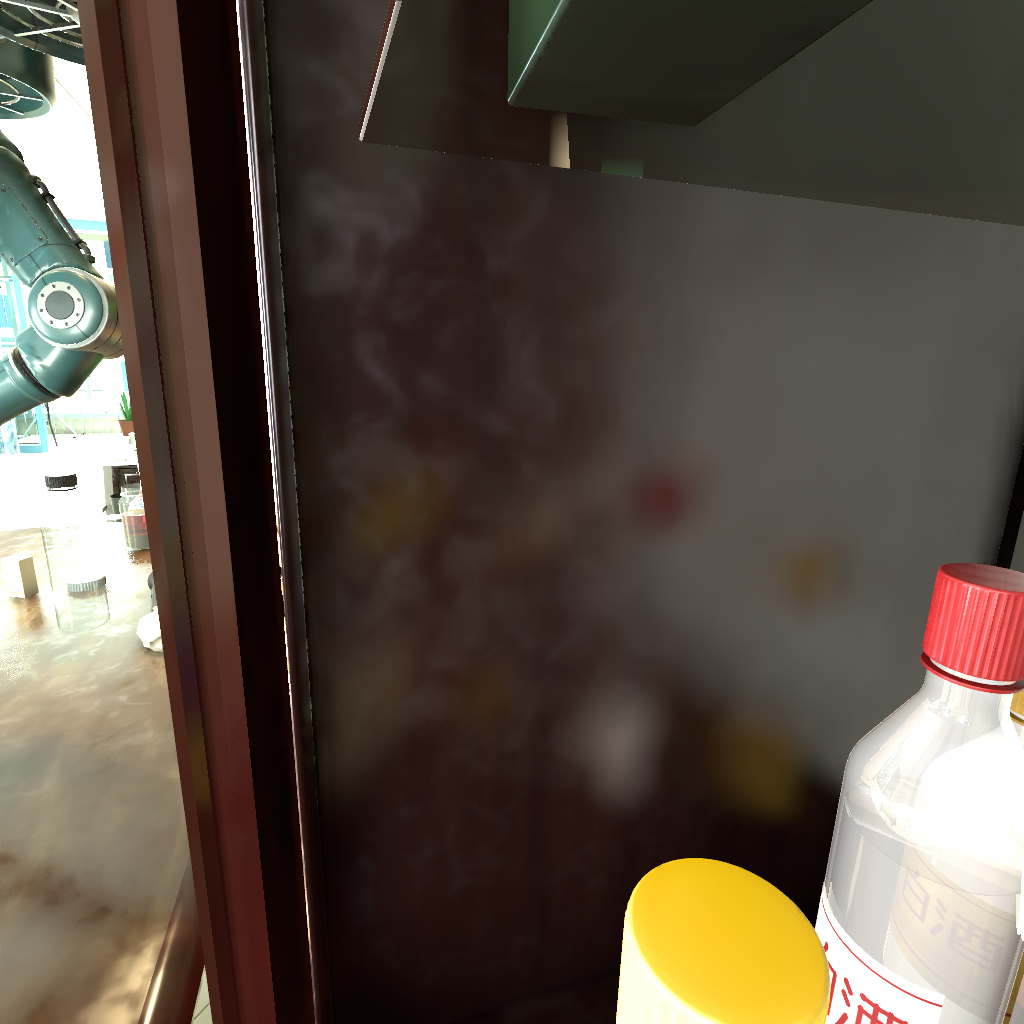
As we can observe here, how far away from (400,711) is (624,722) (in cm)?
12.5

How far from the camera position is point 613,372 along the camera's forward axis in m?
0.281

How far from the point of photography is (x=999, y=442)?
37.4cm

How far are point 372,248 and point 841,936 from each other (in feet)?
1.150

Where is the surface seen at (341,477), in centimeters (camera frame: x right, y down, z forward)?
(-7.1, -1.4, 25.3)

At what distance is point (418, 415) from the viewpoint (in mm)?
257

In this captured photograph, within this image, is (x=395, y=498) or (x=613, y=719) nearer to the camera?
(x=395, y=498)

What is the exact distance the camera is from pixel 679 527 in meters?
0.314

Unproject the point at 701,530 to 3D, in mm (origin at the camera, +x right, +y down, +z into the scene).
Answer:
(99, 10, 319)

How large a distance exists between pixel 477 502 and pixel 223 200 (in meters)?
0.147

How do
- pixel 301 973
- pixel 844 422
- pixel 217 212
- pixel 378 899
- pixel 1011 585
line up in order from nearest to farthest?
pixel 217 212
pixel 1011 585
pixel 301 973
pixel 378 899
pixel 844 422

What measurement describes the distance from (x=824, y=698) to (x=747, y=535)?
134 mm

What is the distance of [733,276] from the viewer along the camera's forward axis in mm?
289

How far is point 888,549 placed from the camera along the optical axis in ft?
1.201

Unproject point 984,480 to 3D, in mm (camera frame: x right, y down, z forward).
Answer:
(294, -20, 378)

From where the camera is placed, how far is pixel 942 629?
235 millimetres

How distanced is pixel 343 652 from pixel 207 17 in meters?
0.229

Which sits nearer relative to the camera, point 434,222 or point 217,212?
point 217,212

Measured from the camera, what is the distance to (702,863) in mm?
121

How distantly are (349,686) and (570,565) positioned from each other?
11.8 centimetres

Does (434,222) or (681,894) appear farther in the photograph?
(434,222)

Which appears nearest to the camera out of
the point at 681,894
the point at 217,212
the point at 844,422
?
the point at 681,894

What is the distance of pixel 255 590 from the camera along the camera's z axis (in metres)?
0.222
